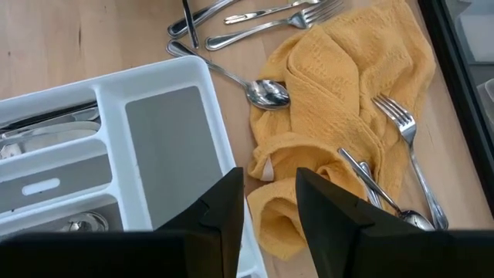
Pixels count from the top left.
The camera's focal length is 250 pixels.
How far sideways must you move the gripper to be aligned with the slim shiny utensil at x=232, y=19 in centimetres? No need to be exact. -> Left by 3 cm
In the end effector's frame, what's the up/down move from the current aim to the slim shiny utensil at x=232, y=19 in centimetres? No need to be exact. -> Up by 9 cm
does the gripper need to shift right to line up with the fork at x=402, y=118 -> Yes
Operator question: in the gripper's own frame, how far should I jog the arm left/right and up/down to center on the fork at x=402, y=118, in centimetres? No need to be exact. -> Right by 19 cm; down by 3 cm
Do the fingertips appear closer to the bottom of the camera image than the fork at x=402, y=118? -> Yes
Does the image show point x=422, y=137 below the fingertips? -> No
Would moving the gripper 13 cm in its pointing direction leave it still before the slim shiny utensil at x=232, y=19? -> Yes
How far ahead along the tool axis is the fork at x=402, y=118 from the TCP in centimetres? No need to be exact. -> 20 cm
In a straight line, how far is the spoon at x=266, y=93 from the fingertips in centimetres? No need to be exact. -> 22 cm
